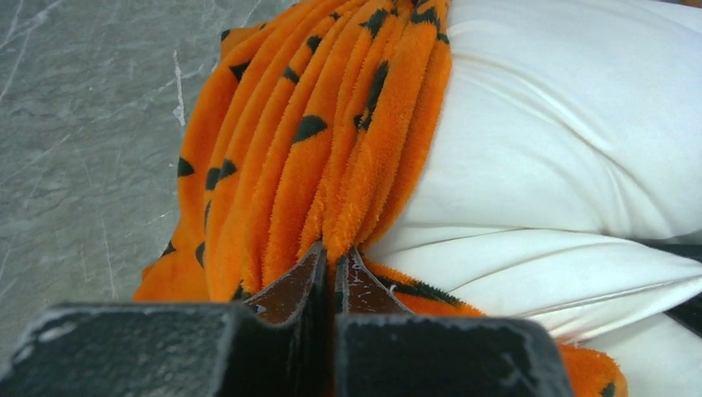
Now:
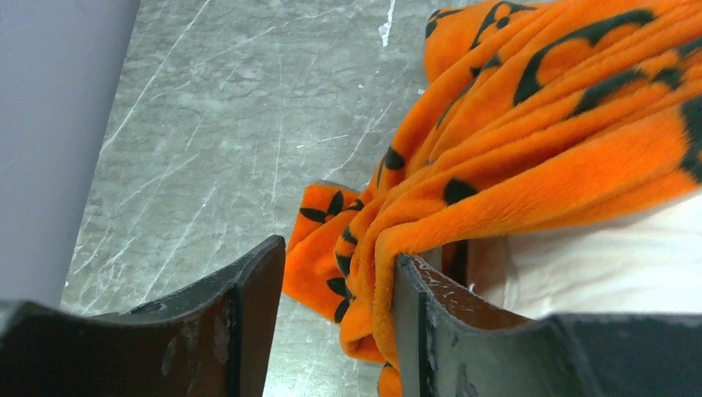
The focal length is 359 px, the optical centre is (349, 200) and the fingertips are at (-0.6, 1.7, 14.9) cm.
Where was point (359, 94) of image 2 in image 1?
[172, 172]
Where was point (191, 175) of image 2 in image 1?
[13, 304]
